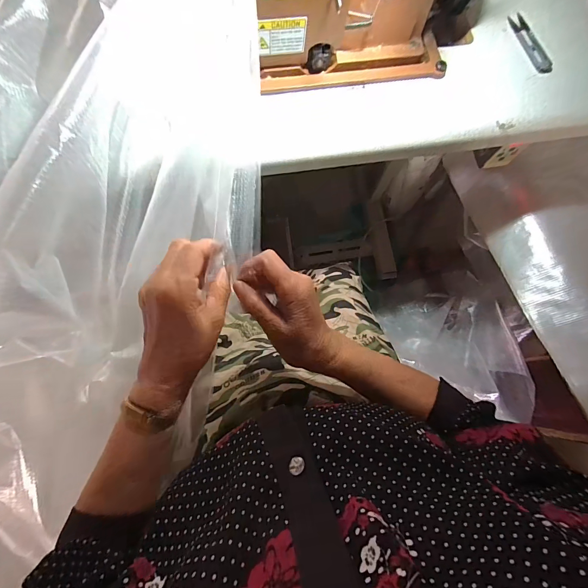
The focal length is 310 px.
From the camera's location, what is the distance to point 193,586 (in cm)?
17.1

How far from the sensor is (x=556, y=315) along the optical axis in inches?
23.08

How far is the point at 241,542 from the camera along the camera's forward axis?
19.1 centimetres

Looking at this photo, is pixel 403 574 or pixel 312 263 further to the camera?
pixel 312 263

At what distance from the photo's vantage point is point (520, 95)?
43.7cm

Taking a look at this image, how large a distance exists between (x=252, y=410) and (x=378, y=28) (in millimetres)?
494

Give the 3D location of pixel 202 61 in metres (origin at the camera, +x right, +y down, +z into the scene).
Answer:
(-0.104, -0.262, 0.353)

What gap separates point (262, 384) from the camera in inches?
15.51

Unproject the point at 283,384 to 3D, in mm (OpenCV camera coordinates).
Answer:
(-14, 111, 381)

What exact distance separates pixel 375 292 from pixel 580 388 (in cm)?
56.4

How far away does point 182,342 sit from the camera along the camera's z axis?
10.13 inches

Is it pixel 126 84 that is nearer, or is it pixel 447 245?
pixel 126 84

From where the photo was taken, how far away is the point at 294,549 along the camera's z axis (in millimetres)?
185

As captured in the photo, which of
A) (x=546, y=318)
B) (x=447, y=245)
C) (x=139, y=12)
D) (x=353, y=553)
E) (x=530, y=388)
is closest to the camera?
(x=353, y=553)

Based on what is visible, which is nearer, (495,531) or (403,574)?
(403,574)

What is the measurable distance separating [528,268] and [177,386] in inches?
27.13

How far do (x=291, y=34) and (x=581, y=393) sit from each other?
0.69 meters

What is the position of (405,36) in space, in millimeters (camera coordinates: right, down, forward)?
(145, -335, 414)

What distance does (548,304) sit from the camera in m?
0.59

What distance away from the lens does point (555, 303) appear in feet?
1.93

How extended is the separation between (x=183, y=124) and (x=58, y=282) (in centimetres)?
23.4

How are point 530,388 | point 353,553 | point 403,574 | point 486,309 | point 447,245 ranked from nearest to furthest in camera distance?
1. point 403,574
2. point 353,553
3. point 530,388
4. point 486,309
5. point 447,245

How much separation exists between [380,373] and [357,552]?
164 millimetres
